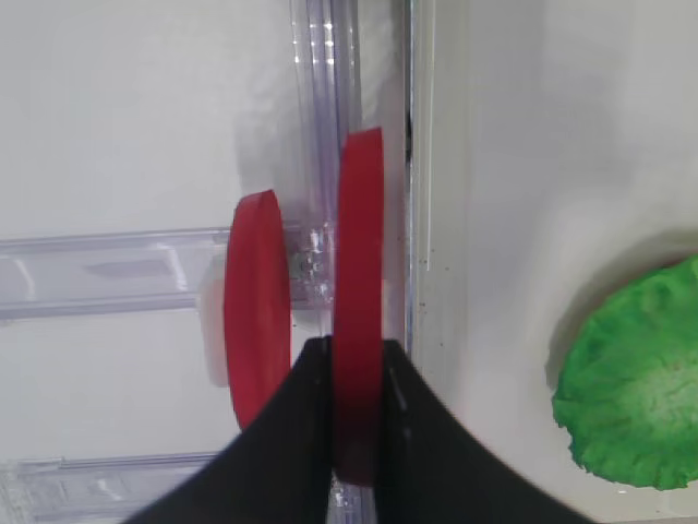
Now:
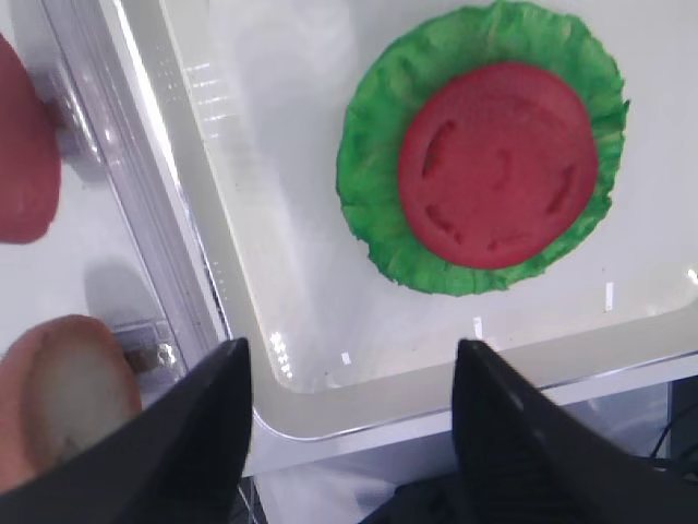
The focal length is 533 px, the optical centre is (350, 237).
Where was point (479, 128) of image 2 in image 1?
out of view
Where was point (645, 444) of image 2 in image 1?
out of view
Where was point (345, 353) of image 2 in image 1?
hidden
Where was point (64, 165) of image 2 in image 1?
hidden
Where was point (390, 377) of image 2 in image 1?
out of view
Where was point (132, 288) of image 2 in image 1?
hidden
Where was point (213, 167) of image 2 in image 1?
[423, 329]
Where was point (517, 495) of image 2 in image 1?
on the gripper
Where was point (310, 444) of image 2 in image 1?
out of view
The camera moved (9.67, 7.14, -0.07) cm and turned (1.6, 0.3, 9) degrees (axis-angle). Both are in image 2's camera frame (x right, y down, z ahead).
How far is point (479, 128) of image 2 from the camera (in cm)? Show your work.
In image 1: out of view, so can't triangulate
Depth by eye ≈ 20.6 cm
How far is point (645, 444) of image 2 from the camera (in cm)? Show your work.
In image 1: out of view, so can't triangulate
Depth by eye ≈ 57.1 cm
